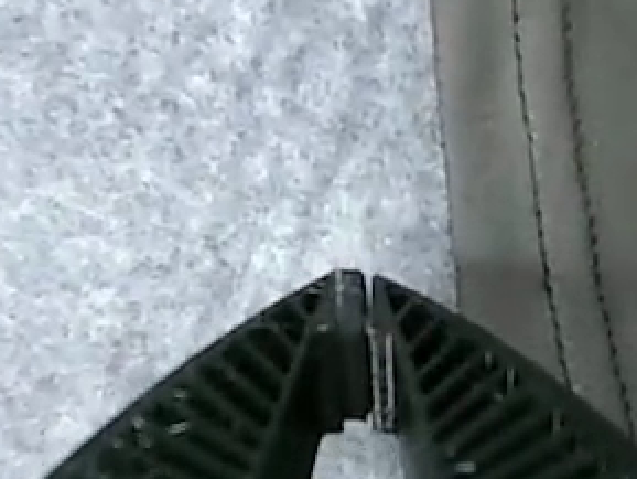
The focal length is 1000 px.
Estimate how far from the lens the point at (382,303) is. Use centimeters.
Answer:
12.1
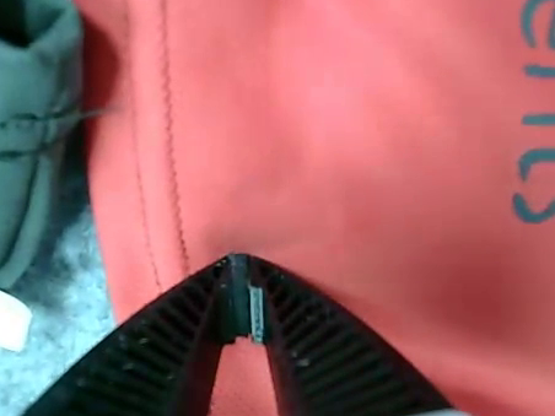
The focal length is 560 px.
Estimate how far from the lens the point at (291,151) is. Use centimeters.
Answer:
11.2
